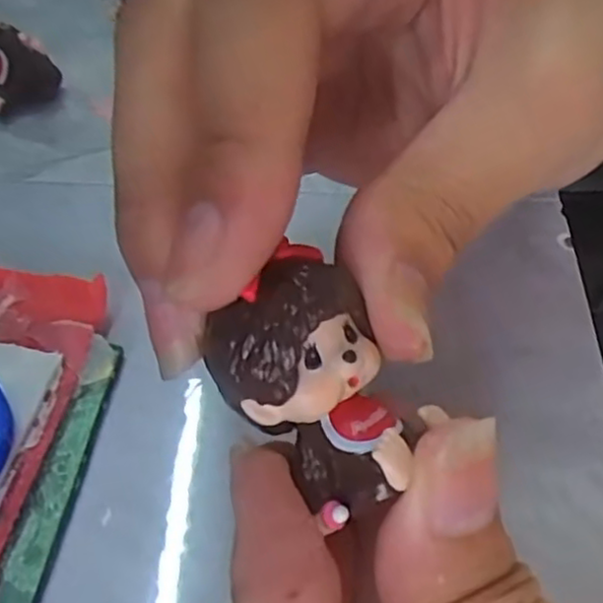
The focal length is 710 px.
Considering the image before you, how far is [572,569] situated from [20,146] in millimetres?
186

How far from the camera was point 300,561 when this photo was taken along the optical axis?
83mm

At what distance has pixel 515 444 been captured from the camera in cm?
15.7

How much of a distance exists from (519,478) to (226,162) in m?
0.102

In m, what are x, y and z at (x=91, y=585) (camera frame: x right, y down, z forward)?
(-0.041, 0.055, 0.138)

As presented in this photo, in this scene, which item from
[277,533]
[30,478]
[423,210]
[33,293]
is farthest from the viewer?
[33,293]

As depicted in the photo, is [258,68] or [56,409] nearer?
[258,68]

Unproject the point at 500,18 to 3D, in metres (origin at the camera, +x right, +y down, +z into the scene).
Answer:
(0.032, -0.045, 0.115)

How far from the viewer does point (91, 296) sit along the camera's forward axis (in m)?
0.173

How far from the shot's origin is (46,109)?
0.225m

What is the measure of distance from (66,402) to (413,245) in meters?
0.091

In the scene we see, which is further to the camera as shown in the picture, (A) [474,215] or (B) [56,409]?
(B) [56,409]

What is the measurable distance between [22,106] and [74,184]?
0.036 metres

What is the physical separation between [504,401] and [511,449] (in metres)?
0.011

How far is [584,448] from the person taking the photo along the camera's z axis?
0.157m

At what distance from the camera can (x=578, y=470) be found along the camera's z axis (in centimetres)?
15.4

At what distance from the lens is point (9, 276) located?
17.4 centimetres

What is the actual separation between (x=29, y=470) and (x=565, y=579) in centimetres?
11.2

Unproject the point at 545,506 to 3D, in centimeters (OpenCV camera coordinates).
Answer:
(5.3, 4.4, 14.9)

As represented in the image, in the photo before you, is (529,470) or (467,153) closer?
(467,153)

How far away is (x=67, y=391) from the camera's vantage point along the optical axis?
160mm

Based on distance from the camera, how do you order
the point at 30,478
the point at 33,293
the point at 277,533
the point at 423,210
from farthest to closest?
1. the point at 33,293
2. the point at 30,478
3. the point at 423,210
4. the point at 277,533

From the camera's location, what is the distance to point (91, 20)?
0.256 metres
